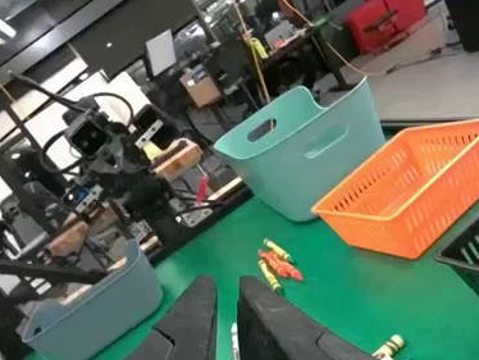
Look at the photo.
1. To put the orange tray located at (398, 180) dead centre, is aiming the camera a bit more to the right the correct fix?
yes
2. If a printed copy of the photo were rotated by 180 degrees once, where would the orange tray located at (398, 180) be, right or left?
left
